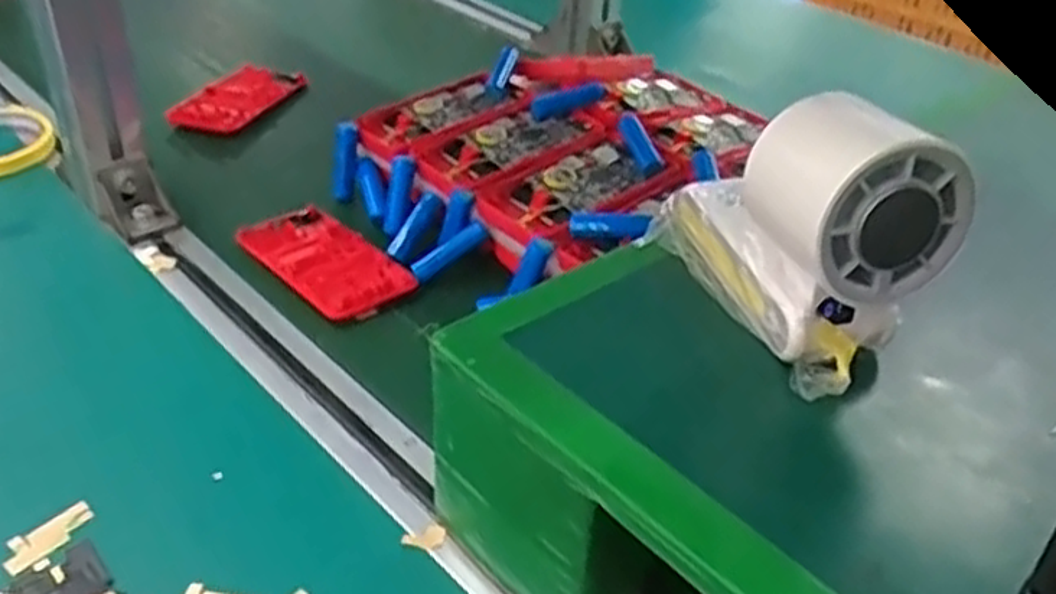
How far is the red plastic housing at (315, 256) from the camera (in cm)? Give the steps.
Endpoints: (235, 235), (418, 286)
Real size ≈ 11.8 cm
Size in the image = √((418 − 235)² + (286 − 235)²) = 190 px
Focal length ≈ 960 px
Depth = focal length × real size ÷ size in the image = 960 × 11.8 ÷ 190 = 59.6 cm
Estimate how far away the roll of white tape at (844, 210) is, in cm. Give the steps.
Endpoints: (753, 145), (958, 250)
Real size ≈ 8.2 cm
Size in the image = √((958 − 753)² + (250 − 145)²) = 230 px
Depth = focal length × real size ÷ size in the image = 960 × 8.2 ÷ 230 = 34.2 cm
